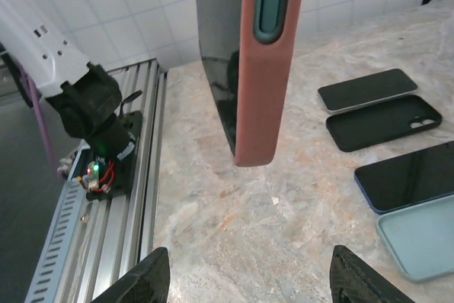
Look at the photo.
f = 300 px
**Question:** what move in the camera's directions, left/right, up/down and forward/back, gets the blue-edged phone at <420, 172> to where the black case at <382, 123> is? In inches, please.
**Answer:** 1 inch to the left, 3 inches up, 3 inches forward.

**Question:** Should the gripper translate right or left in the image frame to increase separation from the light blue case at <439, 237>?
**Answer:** Left.

